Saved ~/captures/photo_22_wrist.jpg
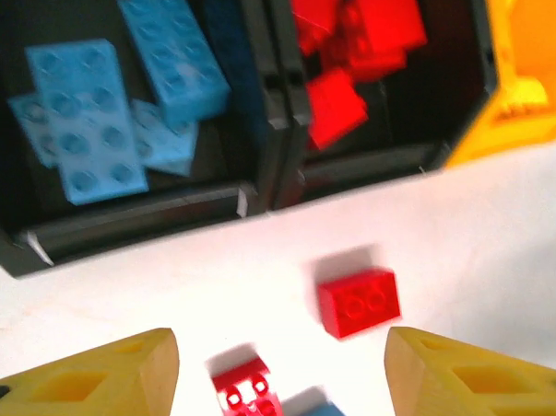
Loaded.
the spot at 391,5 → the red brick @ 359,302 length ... 17.2 cm
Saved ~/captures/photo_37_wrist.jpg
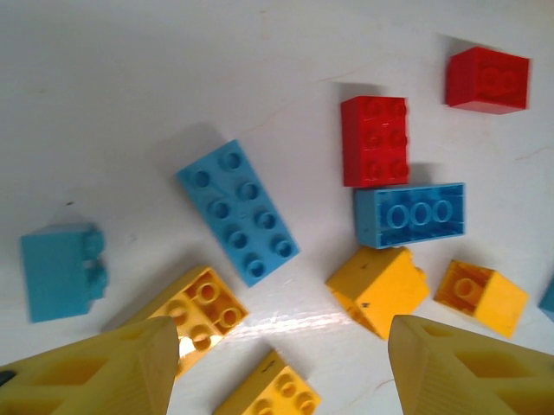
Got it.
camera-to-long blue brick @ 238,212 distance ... 15.6 cm
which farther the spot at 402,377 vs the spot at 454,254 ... the spot at 454,254
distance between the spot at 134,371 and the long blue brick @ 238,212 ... 9.3 cm
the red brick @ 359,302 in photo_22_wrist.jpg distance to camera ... 22.6 cm
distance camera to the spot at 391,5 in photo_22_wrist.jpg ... 19.8 cm
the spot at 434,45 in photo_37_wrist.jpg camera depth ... 21.4 cm
